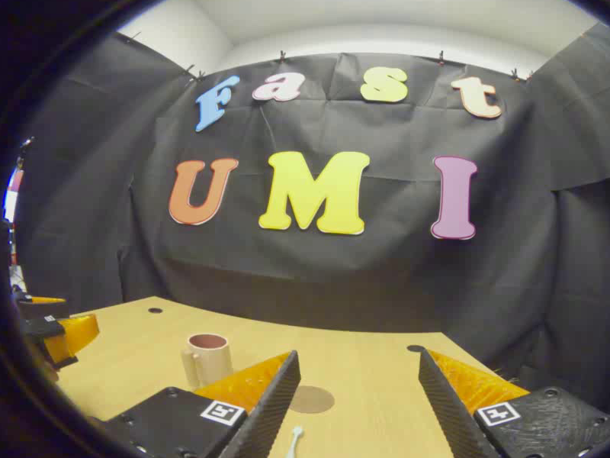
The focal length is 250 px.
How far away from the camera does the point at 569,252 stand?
1.395ft

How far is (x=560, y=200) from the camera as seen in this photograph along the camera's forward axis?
1.589 feet

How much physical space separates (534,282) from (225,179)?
121.2cm

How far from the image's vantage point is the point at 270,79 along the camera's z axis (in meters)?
1.04

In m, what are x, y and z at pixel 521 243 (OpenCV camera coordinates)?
(0.694, 0.040, 0.568)

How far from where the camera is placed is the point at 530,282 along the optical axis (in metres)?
0.53

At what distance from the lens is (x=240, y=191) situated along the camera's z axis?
898 mm

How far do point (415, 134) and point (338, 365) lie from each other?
34.73 inches

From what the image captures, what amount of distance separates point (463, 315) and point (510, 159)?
2.213ft

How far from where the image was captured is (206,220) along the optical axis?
897 mm

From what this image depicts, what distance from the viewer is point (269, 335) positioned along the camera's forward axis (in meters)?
0.67

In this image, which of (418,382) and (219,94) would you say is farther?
(219,94)

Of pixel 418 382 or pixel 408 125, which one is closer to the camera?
pixel 418 382

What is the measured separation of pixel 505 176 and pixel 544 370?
2.689 feet

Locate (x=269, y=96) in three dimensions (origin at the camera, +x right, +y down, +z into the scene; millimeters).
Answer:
(-209, -703, 1000)

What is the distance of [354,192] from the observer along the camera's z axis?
0.80m

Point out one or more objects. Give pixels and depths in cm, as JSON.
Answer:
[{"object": "desktop", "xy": [368, 423], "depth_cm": 27.0}, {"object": "round brown coaster", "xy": [310, 400], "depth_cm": 35.1}, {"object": "cup", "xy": [207, 358], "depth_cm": 37.0}]

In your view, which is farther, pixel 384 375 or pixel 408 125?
pixel 408 125
